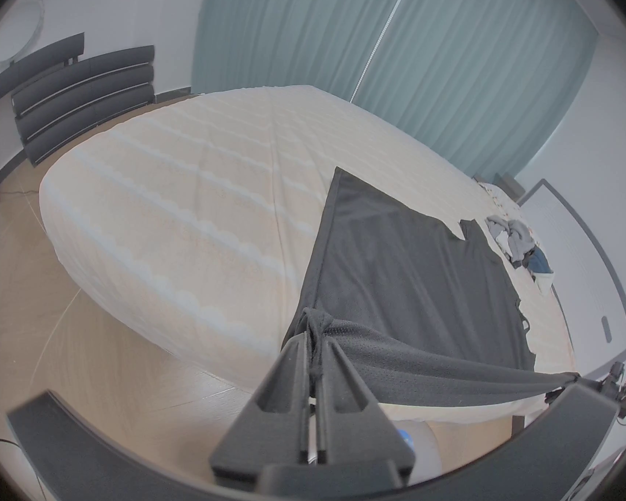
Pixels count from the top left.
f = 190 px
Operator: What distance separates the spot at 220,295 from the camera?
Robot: about 15.8 centimetres
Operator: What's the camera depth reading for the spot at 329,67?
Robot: about 110.9 centimetres
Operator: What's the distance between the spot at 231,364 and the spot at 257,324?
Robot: about 5.1 centimetres
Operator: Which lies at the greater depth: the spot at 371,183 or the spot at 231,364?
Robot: the spot at 371,183
